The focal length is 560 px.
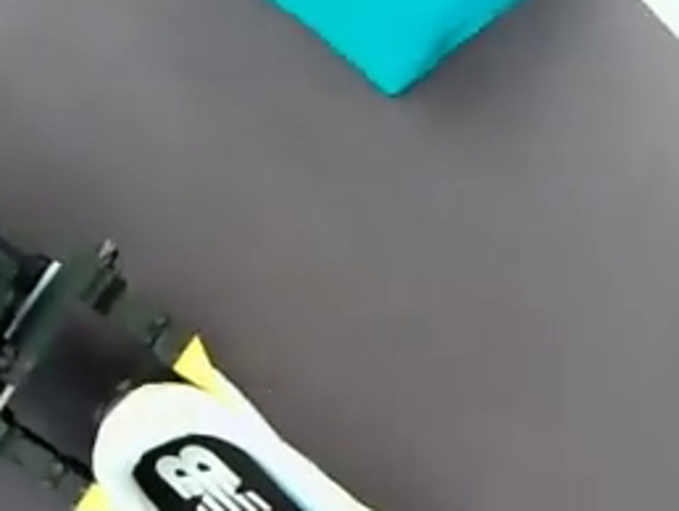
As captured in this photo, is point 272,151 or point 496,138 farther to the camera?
point 496,138

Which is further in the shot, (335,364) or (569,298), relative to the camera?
(569,298)

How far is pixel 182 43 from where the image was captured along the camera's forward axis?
0.37m

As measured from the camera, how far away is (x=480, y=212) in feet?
1.24

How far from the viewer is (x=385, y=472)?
0.32 metres

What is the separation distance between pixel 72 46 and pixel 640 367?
1.609ft

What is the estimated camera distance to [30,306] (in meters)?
0.23

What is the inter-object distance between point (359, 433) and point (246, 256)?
12.9 cm

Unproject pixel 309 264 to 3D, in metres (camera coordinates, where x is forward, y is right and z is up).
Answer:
(0.347, -0.019, -0.006)

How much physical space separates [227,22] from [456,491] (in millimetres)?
366

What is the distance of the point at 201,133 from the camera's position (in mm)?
358

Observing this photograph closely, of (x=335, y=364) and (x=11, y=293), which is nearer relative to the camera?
(x=11, y=293)

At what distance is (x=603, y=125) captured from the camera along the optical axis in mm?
423

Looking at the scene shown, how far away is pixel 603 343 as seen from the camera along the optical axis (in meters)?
0.37

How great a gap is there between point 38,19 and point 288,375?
0.33 m

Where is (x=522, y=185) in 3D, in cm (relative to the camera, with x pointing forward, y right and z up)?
(39.1, 13.3, 5.3)

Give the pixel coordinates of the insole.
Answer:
(203, 485)

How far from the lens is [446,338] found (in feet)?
1.15
